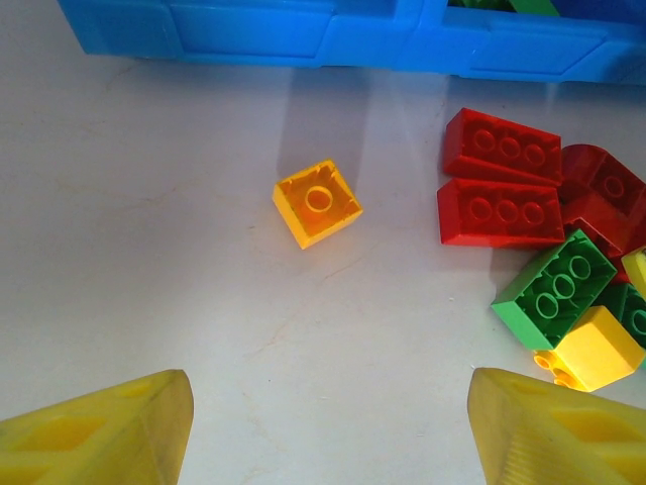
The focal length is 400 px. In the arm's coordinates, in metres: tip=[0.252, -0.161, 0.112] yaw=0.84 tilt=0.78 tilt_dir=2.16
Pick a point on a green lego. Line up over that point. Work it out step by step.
Green lego: pixel (555, 288)
Going straight down, the gripper lands at: (280, 379)
Gap right in the image ≈ 0.138 m
Gap up in the image ≈ 0.041 m
Image right, in the arm's axes = (cos(yaw), sin(yaw)) = (cos(0.84), sin(0.84)) = (0.667, 0.745)
Image up, in the arm's axes = (-sin(yaw), cos(yaw)) = (-0.745, 0.667)
Move = gap right × image right + gap up × image up = 0.138 × (0.667, 0.745) + 0.041 × (-0.745, 0.667) = (0.062, 0.130) m
Target = tip + move = (0.252, -0.161) + (0.062, 0.130) = (0.314, -0.031) m
Distance to move = √(0.062² + 0.130²) = 0.144 m
Lined up before moving (within 0.02 m)? 0.144 ≥ 0.02, so no
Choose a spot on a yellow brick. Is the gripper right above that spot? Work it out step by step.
Yellow brick: pixel (315, 201)
Going straight down, the gripper lands at: (280, 379)
Gap right in the image ≈ 0.012 m
Gap up in the image ≈ 0.079 m
Image right, in the arm's axes = (cos(yaw), sin(yaw)) = (cos(0.84), sin(0.84)) = (0.667, 0.745)
Image up, in the arm's axes = (-sin(yaw), cos(yaw)) = (-0.745, 0.667)
Move = gap right × image right + gap up × image up = 0.012 × (0.667, 0.745) + 0.079 × (-0.745, 0.667) = (-0.051, 0.062) m
Target = tip + move = (0.252, -0.161) + (-0.051, 0.062) = (0.201, -0.099) m
Distance to move = √((-0.051)² + 0.062²) = 0.080 m
Lined up (within 0.02 m)? 0.080 ≥ 0.02, so no
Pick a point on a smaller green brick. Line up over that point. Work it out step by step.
Smaller green brick: pixel (624, 302)
Going straight down, the gripper lands at: (280, 379)
Gap right in the image ≈ 0.175 m
Gap up in the image ≈ 0.035 m
Image right, in the arm's axes = (cos(yaw), sin(yaw)) = (cos(0.84), sin(0.84)) = (0.667, 0.745)
Image up, in the arm's axes = (-sin(yaw), cos(yaw)) = (-0.745, 0.667)
Move = gap right × image right + gap up × image up = 0.175 × (0.667, 0.745) + 0.035 × (-0.745, 0.667) = (0.091, 0.154) m
Target = tip + move = (0.252, -0.161) + (0.091, 0.154) = (0.343, -0.007) m
Distance to move = √(0.091² + 0.154²) = 0.179 m
Lined up before moving (within 0.02 m)? 0.179 ≥ 0.02, so no
